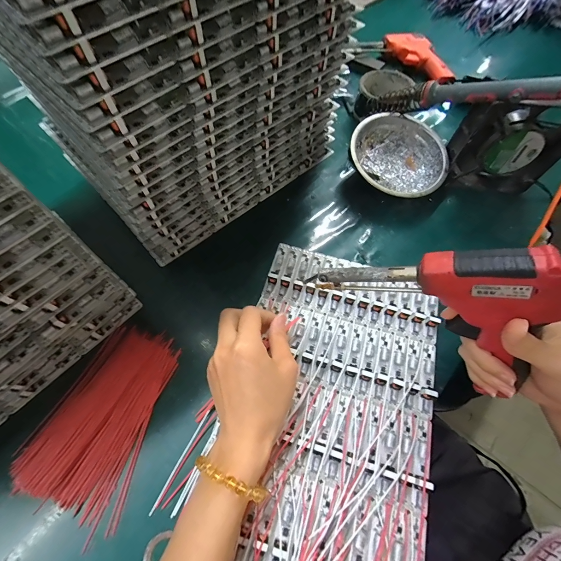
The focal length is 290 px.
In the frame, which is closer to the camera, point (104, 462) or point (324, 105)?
point (104, 462)

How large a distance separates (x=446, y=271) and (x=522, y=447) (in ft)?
1.430

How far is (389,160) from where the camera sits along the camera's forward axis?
1.337ft

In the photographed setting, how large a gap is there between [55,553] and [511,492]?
1.679 ft

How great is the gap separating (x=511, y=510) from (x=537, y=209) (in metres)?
0.387

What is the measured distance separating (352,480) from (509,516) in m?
0.263

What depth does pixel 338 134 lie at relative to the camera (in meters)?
0.468

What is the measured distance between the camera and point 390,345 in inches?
12.02

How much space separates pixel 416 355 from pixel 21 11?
1.235 feet

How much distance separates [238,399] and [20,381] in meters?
0.211

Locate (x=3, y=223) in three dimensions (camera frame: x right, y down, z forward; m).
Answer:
(-0.168, -0.035, 0.174)

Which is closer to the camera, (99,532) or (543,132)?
(99,532)

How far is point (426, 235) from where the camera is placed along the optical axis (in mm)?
380

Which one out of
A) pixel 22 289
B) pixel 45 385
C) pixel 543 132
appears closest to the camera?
pixel 22 289

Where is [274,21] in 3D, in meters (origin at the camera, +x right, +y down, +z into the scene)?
(-0.005, -0.215, 0.239)

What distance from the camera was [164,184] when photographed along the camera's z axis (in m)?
0.276

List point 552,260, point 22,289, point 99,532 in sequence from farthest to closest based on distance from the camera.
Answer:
point 99,532, point 22,289, point 552,260

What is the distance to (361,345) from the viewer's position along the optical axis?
11.97 inches

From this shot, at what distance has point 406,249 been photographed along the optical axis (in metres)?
0.365

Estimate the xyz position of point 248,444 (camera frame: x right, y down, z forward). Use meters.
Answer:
(-0.023, 0.120, 0.210)

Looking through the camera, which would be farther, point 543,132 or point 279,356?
point 543,132

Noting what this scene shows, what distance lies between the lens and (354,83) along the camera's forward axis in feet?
1.666

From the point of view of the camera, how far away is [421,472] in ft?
0.835
